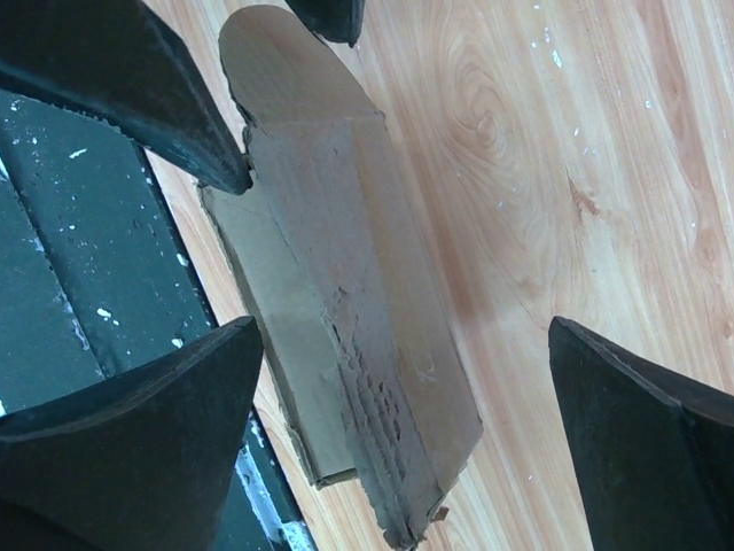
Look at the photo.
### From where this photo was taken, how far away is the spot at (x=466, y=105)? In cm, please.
The spot at (x=466, y=105) is at a depth of 24.5 cm.

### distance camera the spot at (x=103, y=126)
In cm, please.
The distance from the camera to the spot at (x=103, y=126) is 25.0 cm.

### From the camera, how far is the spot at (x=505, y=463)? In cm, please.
The spot at (x=505, y=463) sits 27.3 cm from the camera.

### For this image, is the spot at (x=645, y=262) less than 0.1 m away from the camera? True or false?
False

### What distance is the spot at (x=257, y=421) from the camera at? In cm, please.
The depth of the spot at (x=257, y=421) is 27.2 cm.

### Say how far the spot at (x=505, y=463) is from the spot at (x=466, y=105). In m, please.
A string stretched from the spot at (x=505, y=463) to the spot at (x=466, y=105) would measure 0.197 m.

